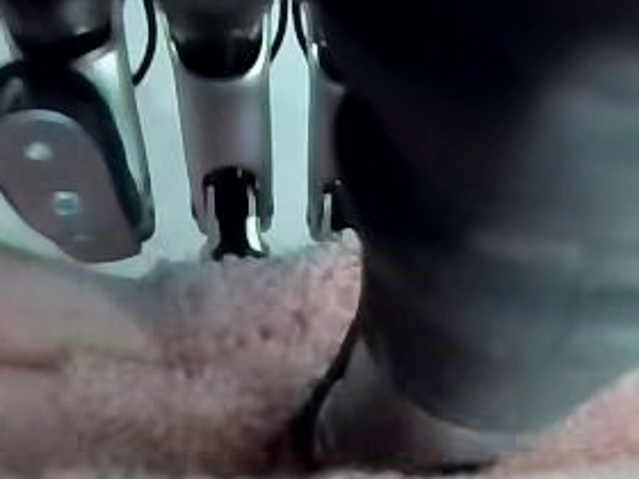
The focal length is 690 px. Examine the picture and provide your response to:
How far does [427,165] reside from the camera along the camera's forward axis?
0.232 feet

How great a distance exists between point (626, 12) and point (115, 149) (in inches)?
3.12

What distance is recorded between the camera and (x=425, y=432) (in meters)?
0.09

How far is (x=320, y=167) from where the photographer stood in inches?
5.11

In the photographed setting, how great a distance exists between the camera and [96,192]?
11.3cm

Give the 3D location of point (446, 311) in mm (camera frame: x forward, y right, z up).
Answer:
(78, 14, -8)

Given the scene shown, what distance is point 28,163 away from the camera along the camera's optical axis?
0.366 feet

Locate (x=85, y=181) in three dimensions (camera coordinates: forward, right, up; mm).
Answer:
(112, -38, 9)

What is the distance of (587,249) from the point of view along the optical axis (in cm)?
6.6

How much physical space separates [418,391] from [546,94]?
44 mm

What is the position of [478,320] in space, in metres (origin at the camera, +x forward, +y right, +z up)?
(0.076, 0.018, -0.009)

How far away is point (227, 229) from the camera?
5.35 inches

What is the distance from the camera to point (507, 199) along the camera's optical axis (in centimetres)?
6.5

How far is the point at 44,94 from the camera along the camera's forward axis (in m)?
0.10
